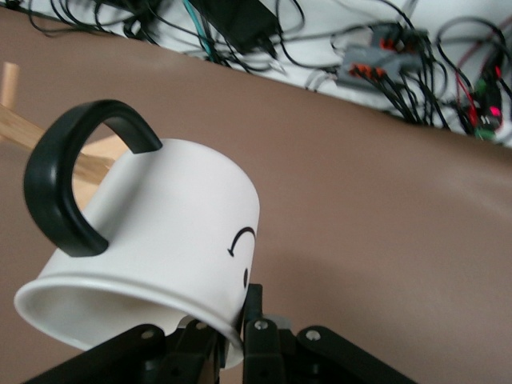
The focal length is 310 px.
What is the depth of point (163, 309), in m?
0.16
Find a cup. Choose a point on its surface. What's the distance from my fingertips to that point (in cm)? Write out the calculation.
Where the fingertips would meet: pixel (239, 312), depth: about 16.4 cm
Cup: pixel (157, 252), depth: about 10.9 cm
Forward = object depth - fingertip depth = 10.9 - 16.4 = -5.5 cm
Right of the fingertips: about -2.6 cm
Down from the fingertips: about -4.2 cm
Total distance = sqrt(forward^2 + right^2 + down^2) = sqrt((-5.5)^2 + (-2.6)^2 + (-4.2)^2) = 7.4 cm
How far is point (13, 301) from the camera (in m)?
0.47
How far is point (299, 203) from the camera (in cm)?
48.7
